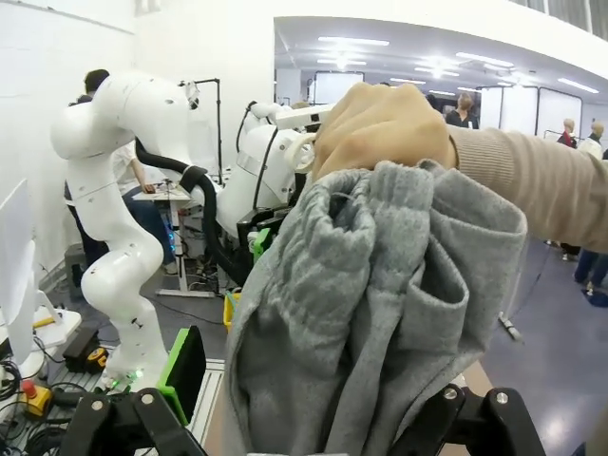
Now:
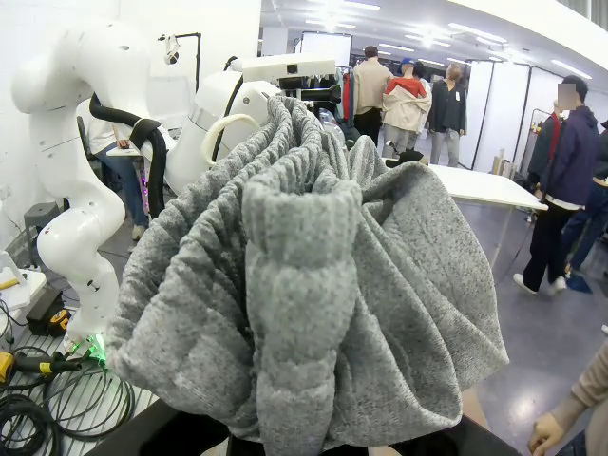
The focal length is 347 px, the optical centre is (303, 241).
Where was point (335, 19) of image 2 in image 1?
[346, 57]
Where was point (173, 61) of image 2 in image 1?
[194, 106]
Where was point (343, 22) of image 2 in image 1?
[354, 59]
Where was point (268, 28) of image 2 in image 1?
[281, 70]
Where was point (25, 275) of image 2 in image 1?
[60, 314]
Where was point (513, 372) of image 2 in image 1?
[540, 393]
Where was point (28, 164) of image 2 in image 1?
[52, 207]
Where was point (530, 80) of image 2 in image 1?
[539, 101]
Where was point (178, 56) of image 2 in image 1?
[198, 102]
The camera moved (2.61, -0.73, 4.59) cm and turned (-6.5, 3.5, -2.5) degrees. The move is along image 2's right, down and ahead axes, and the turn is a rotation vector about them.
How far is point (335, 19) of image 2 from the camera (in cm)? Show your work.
Same point in image 1: (346, 57)
Lens distortion: too large to triangulate
Depth by eye ≈ 512.5 cm
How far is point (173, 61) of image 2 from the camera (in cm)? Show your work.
Same point in image 1: (194, 106)
Lens distortion: too large to triangulate
Depth by eye ≈ 207.9 cm
